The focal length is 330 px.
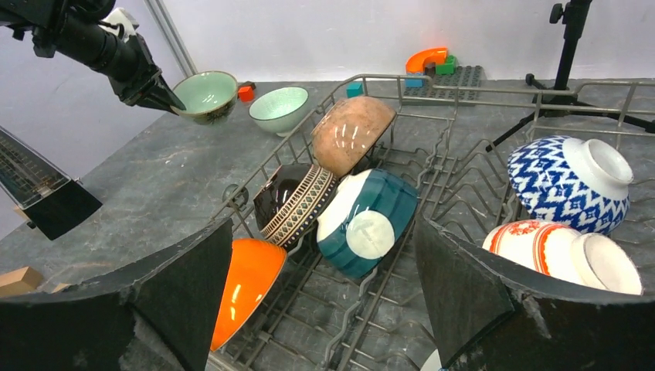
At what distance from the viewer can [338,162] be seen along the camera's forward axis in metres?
0.40

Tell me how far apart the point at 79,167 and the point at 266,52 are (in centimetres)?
50.3

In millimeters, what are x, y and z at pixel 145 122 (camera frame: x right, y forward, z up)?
(-471, 868, 168)

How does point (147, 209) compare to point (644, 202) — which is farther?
point (147, 209)

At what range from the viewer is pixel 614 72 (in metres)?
0.54

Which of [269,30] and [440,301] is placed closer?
[440,301]

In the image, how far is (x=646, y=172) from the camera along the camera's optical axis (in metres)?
0.38

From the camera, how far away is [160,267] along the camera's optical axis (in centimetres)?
8.9

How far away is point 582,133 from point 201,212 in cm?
54.9

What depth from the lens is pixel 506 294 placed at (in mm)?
73

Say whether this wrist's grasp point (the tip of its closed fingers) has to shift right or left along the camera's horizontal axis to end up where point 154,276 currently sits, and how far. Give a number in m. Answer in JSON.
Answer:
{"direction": "left", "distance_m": 0.041}

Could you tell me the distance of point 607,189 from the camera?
28.2cm

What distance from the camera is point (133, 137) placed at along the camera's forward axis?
0.85 metres

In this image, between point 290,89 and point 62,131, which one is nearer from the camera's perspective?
point 290,89

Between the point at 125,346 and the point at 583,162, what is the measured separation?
1.146ft

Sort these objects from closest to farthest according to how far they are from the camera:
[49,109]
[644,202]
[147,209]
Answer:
[644,202], [147,209], [49,109]

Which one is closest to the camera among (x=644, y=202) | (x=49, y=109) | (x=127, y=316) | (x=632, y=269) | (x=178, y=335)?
(x=127, y=316)

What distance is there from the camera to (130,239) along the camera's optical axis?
1.649ft

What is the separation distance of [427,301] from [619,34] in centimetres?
62.1

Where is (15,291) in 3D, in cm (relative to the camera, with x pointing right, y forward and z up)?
(-43.2, 46.2, -14.5)

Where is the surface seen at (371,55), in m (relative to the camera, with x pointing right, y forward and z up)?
(0.097, 0.700, 0.276)

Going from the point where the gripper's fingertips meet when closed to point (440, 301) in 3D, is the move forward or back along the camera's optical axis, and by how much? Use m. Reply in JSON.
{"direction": "back", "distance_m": 0.036}

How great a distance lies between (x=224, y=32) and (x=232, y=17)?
5.4cm

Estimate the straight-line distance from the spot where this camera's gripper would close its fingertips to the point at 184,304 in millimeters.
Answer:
68

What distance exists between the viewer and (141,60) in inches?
19.39

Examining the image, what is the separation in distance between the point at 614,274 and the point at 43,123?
36.21 inches

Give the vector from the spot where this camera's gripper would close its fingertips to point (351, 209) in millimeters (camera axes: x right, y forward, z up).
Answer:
(24, 142, -3)
